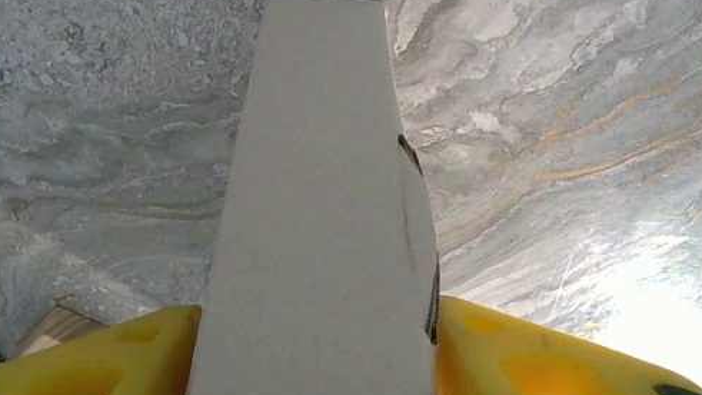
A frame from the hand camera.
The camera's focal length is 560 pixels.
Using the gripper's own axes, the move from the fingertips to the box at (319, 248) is 1 millimetre right, 17 millimetres up and 0 millimetres back.
